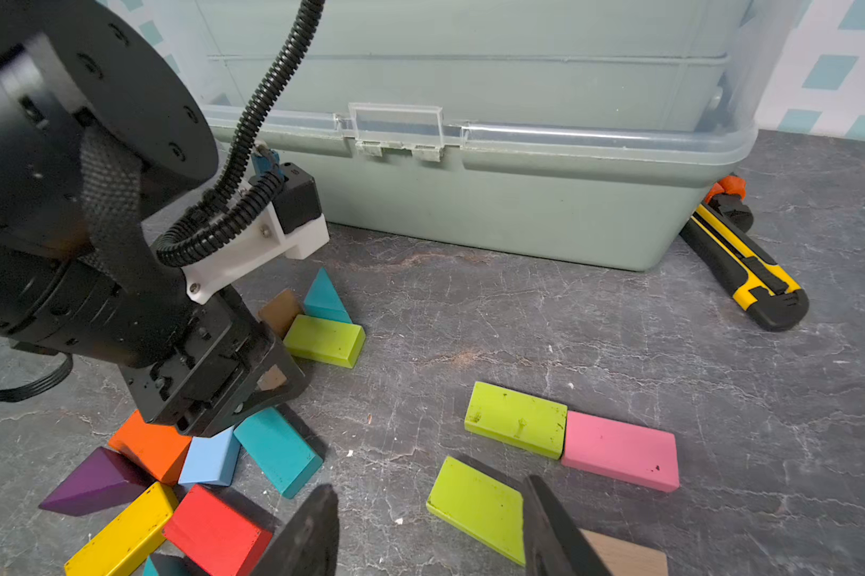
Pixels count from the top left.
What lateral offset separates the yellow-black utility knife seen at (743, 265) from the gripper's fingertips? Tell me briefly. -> Estimate: 24.0 centimetres right.
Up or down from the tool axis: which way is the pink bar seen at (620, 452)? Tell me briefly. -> You'd move down.
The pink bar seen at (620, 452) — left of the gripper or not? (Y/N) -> N.
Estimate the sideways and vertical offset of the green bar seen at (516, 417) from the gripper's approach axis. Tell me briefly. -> Shift 5.6 centimetres right and 7.2 centimetres down.
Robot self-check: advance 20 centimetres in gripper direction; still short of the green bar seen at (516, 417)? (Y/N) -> N.
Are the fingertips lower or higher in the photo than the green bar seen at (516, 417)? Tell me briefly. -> The fingertips are lower in the photo.
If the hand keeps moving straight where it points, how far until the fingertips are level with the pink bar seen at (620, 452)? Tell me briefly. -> About 9.1 centimetres.
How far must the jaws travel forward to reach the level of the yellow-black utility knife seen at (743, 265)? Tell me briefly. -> 19.7 centimetres from the fingertips.
